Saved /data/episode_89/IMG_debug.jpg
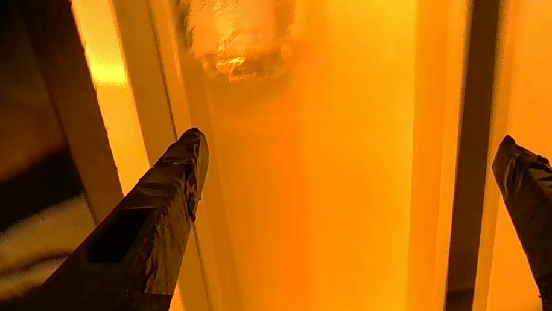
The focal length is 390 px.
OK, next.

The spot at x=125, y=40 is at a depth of 21.1 cm.
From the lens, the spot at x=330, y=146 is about 34.2 cm away.
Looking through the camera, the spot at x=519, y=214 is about 10.4 cm away.
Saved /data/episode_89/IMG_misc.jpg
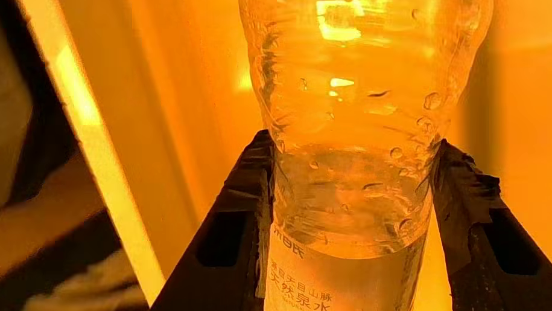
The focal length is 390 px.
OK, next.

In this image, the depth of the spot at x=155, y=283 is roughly 24.1 cm.
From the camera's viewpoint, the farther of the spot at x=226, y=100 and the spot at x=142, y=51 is the spot at x=226, y=100.
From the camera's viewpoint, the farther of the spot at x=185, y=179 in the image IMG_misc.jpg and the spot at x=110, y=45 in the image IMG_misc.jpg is the spot at x=185, y=179 in the image IMG_misc.jpg.
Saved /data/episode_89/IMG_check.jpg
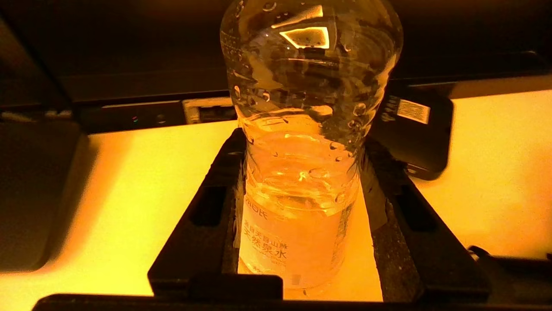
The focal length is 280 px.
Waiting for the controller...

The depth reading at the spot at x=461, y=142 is 25.0 cm.
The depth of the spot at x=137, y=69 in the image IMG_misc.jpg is 24.7 cm.
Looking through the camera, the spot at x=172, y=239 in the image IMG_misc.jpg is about 25.6 cm away.
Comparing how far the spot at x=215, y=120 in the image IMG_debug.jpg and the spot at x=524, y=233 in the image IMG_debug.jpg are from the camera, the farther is the spot at x=215, y=120 in the image IMG_debug.jpg.
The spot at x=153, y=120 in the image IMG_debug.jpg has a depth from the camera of 23.8 cm.
